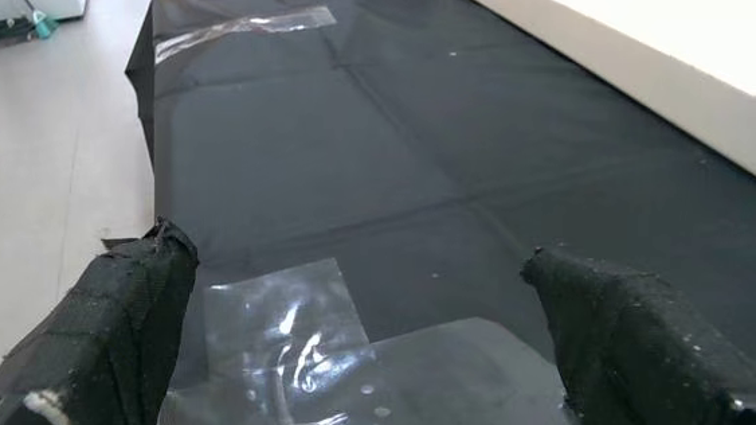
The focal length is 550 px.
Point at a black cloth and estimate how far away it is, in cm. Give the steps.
Position in the image: (411, 140)
Edges: (156, 180), (714, 152)
Apparent size = √((714 - 156)² + (180 - 152)²) = 559 px
Actual size ≈ 29.7 cm
Depth = focal length × actual size / apparent size = 550 × 29.7 / 559 = 29.2 cm
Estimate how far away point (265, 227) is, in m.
0.259
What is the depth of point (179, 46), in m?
0.474
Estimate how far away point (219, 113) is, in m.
0.359
